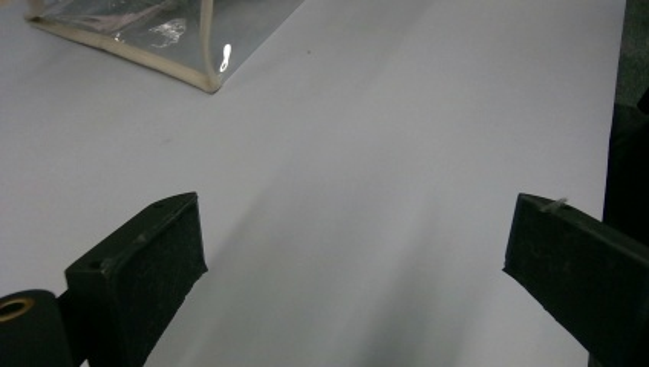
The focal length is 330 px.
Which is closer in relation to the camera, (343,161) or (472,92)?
(343,161)

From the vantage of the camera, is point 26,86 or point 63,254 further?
point 26,86

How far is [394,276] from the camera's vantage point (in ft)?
0.553

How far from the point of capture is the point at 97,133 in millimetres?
224

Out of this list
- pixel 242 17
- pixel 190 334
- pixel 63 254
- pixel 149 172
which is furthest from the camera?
pixel 242 17

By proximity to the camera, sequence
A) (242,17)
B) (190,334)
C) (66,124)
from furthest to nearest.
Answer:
(242,17) > (66,124) > (190,334)

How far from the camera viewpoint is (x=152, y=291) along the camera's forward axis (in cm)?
6.7

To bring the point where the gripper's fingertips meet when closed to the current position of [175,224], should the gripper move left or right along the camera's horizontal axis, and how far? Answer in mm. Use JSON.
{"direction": "left", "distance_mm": 42}

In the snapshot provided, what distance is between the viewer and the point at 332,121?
0.224 m

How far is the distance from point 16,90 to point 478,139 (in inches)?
13.18

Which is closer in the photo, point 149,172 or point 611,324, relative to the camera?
point 611,324

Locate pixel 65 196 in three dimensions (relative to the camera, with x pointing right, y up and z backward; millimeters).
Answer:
(-156, -8, -198)

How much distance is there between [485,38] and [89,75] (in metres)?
0.314

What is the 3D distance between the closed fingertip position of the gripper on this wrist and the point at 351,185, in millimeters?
85

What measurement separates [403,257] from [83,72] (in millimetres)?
274

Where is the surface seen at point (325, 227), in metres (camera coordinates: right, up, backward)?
(0.000, -0.024, -0.184)

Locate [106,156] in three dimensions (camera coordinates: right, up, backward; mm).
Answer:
(-141, 17, -213)

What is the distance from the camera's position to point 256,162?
20.8 centimetres

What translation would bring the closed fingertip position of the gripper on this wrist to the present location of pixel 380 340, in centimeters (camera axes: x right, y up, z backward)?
(1.6, -6.5, -3.9)

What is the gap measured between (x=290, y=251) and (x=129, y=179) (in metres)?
0.112

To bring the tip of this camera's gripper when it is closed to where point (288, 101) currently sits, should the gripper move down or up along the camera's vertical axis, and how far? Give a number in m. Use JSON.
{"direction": "up", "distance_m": 0.066}

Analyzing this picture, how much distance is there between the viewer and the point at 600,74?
24.1 cm

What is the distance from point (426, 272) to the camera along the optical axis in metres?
0.169

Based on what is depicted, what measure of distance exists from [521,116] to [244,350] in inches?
8.65

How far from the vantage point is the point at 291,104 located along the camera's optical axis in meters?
0.233

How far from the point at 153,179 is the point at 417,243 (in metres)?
0.160

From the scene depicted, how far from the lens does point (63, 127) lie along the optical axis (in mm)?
227
